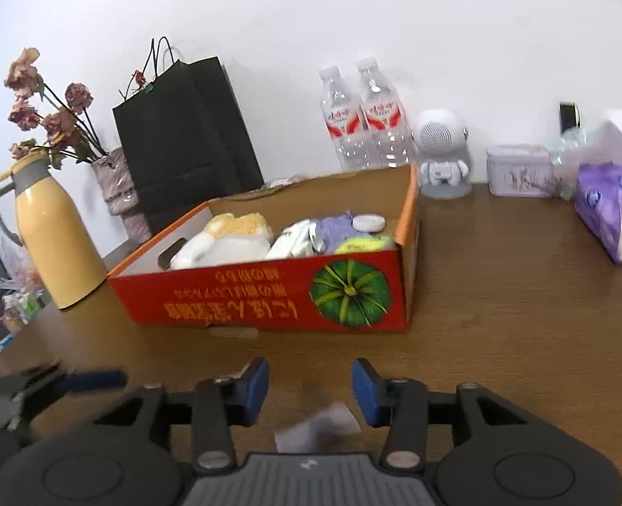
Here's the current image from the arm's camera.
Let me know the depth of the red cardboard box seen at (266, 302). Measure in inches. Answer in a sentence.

The red cardboard box seen at (266, 302) sits 9.9in from the camera.

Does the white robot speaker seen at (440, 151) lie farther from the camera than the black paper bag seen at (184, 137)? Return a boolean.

false

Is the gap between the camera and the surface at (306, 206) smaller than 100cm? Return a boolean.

true

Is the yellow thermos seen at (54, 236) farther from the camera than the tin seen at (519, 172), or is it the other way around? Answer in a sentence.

Between the tin seen at (519, 172) and the yellow thermos seen at (54, 236), the one that lies farther from the camera is the yellow thermos.

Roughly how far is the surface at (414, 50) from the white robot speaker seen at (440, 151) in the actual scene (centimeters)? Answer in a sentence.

The real-world distance between the surface at (414, 50) and the white robot speaker seen at (440, 151) is approximately 17.5cm.

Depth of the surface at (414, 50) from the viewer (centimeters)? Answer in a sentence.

The surface at (414, 50) sits 41.7cm from the camera.

